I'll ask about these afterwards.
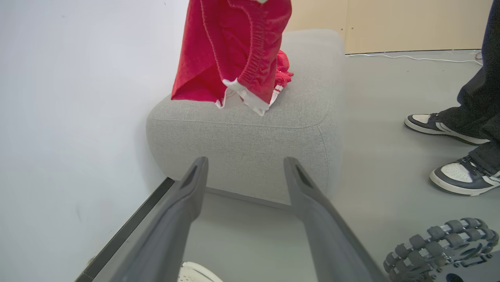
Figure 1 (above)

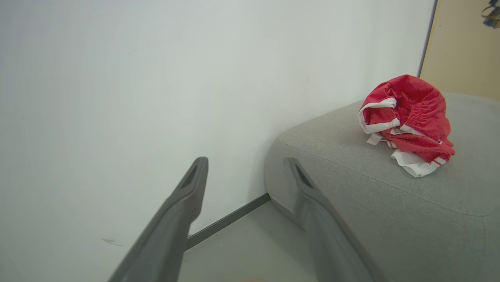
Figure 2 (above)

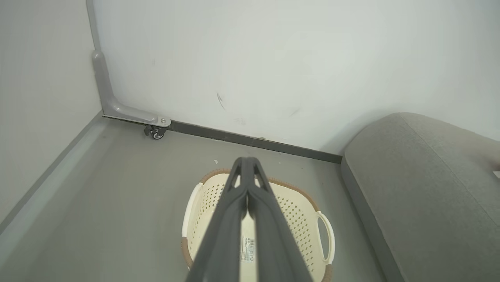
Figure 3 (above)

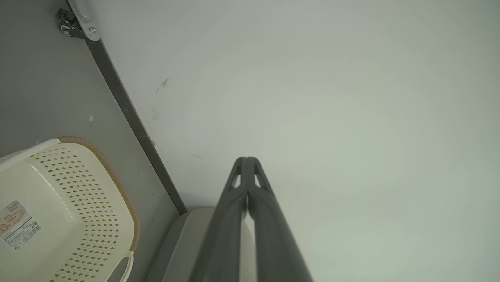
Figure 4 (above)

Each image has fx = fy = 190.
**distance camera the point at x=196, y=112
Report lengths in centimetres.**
55.8

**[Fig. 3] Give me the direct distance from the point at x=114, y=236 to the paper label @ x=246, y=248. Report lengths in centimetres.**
28.6

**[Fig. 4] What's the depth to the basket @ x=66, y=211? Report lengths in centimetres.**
39.0

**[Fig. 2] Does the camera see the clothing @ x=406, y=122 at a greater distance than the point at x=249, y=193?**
no

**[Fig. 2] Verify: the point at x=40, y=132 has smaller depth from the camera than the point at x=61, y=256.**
yes

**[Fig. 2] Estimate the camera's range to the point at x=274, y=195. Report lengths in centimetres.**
63.7

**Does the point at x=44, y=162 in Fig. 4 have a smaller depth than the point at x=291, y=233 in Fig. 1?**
yes

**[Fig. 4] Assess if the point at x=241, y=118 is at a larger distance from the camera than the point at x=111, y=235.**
yes

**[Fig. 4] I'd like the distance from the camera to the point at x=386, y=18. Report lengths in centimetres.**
38.2

